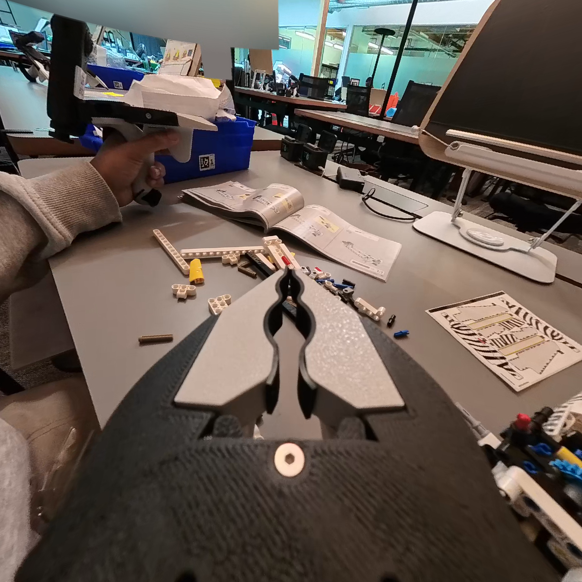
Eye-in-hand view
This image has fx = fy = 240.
For this image, determine the depth of the point at (245,537). (in inches) Around 1.6 inches
how far apart the point at (245,537) and the point at (413,64)
(in inches) Around 275.2 inches
Judging by depth only, is the point at (458,245) nearer to the viewer than the point at (431,32)? Write 1 for yes and 0 for no. 1
What's the depth of the point at (82,78) in this frame, in inches? Around 11.1 inches
What's the range from the camera to the point at (31,56), in inches? Around 41.0 inches
